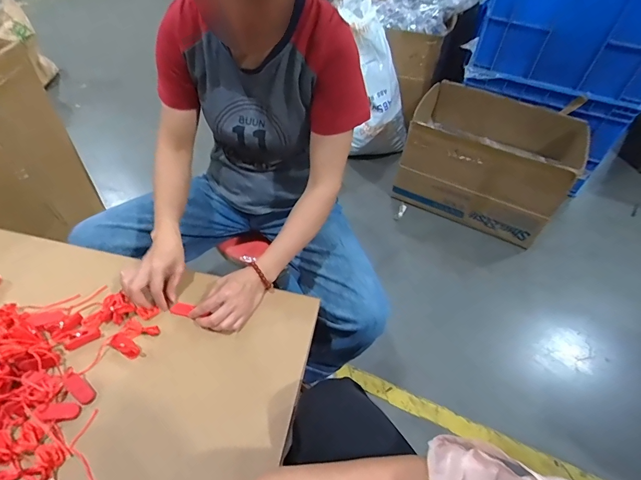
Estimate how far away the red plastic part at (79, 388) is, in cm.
52.7
